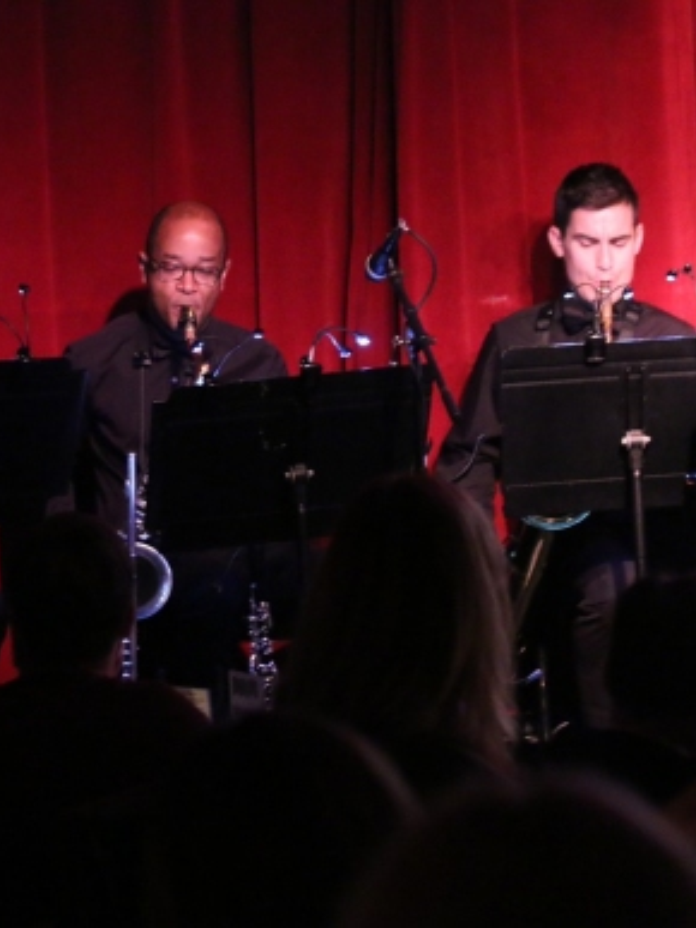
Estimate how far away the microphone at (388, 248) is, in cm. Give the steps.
Edges: (409, 229), (369, 279)
Physical size parallel to the image plane ≈ 17.5 cm
Size in the image = √((409 - 369)² + (279 - 229)²) = 64 px
Focal length ≈ 3860 px
Depth = focal length × physical size / size in the image = 3860 × 17.5 / 64 = 1055.5 cm
